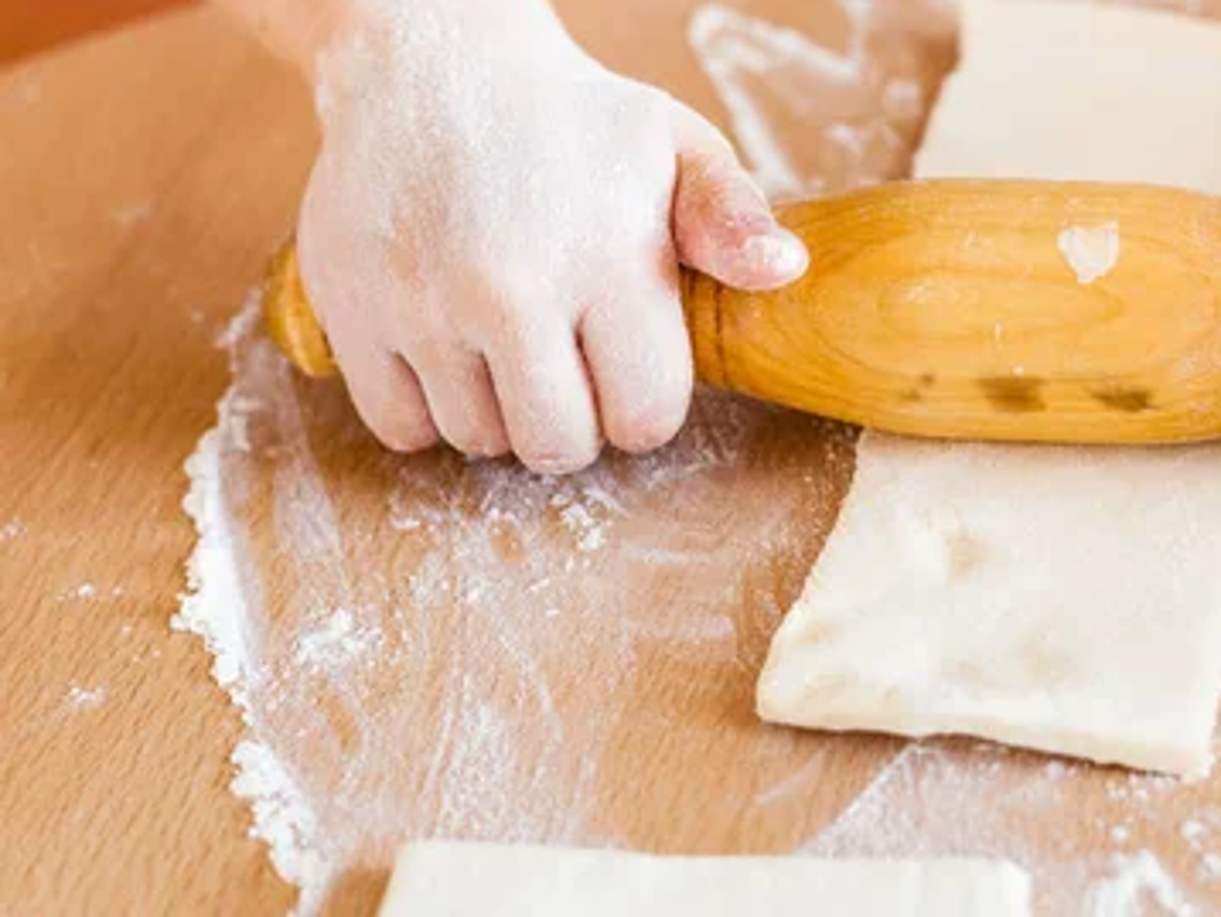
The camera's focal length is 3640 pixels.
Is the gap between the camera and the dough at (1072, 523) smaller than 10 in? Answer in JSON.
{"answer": false}
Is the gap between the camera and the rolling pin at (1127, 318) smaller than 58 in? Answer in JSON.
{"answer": true}
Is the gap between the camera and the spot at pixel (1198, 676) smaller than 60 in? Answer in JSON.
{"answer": true}
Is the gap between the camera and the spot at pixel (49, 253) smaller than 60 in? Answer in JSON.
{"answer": true}
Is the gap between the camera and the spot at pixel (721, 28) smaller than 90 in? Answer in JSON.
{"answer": true}
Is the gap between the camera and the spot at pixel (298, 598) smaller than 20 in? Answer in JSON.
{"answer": false}
